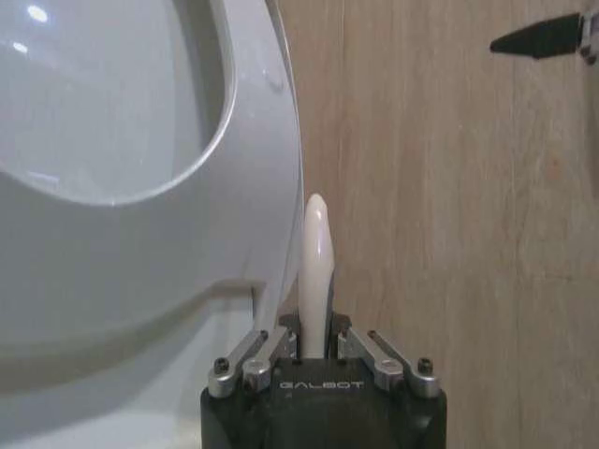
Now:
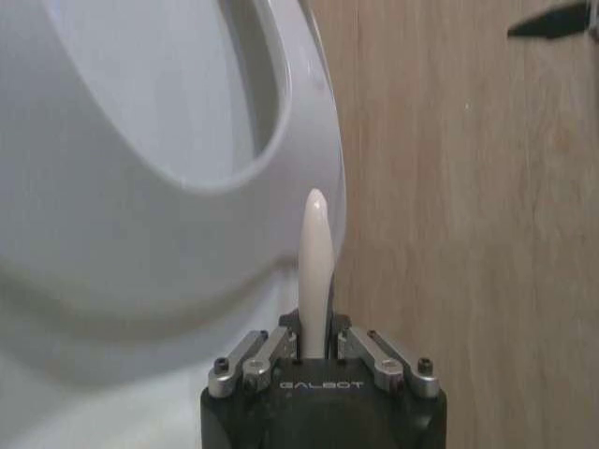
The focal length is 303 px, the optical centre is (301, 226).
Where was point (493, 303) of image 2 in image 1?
[472, 341]
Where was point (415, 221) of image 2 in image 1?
[393, 244]
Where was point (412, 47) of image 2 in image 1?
[397, 59]
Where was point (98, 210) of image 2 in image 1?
out of view
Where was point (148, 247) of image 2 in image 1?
[4, 273]
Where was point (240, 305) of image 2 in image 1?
[160, 340]
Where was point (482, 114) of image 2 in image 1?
[467, 135]
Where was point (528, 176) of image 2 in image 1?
[513, 206]
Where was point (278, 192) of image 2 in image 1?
[211, 208]
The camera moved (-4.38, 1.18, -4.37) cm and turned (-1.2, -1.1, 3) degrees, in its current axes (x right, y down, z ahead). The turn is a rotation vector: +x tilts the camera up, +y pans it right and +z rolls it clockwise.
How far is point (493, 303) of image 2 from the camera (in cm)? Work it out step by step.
Same point in image 1: (472, 341)
Lens distortion: small, but non-square pixels can throw off triangulation
Depth by eye ≈ 50.0 cm
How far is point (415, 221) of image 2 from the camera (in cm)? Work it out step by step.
Same point in image 1: (393, 244)
Lens distortion: small
Without the rotation = (393, 244) rotated by (1.2, 1.1, -3) degrees = (400, 233)
Shift in x = 400 - 415 = -15 px
Pixels from centre = 400 - 301 = 99 px
Depth = (focal length × move right - pixels from centre × move ahead) / shift = (303 × (-4.38) - 99 × (-4.37)) / (-15) = (-1327.14 - (-432.63)) / (-15) = -894.51 / (-15) = 59.6 cm
